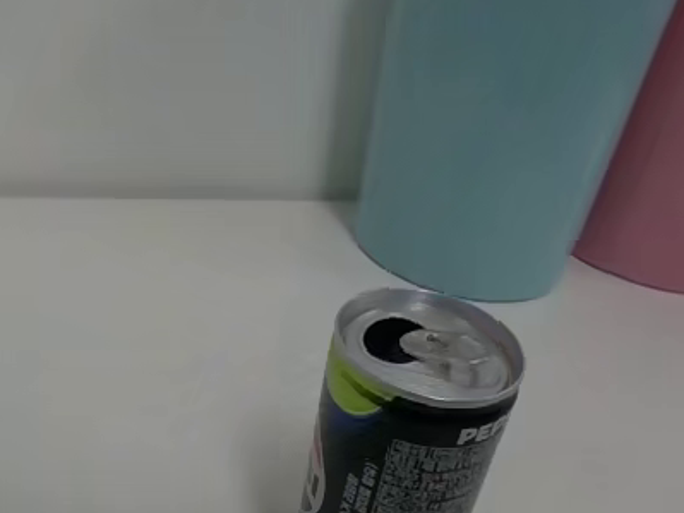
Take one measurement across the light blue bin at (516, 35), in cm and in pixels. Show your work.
Physical span: about 14.2 cm
Edge pixels: (384, 57), (630, 104)
Span in the image = sqrt((630 - 384)^2 + (104 - 57)^2) = 250 px
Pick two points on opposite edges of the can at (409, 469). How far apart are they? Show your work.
Physical span: about 4.8 cm
Edge pixels: (312, 445), (478, 487)
Span in the image = sqrt((478 - 312)^2 + (487 - 445)^2) = 171 px
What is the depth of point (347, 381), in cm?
17.0
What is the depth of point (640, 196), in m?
0.46
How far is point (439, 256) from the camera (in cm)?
41.5
